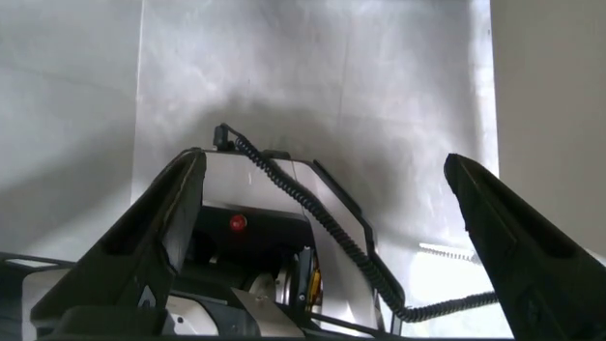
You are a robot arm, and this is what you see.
Operator: Tell me the distance from the viewpoint to point (355, 48). Measure in metres. Format: JSON
Robot: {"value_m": 0.731}
Operator: Tell me the distance from the viewpoint to point (353, 109). Measure in metres. Format: JSON
Robot: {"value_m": 0.741}
Operator: Tell me the distance from the viewpoint to point (363, 126). Measure in metres. Format: JSON
Robot: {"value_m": 0.738}
Operator: Tell me the distance from the viewpoint to point (476, 100). Measure in metres. Format: JSON
Robot: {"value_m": 0.679}
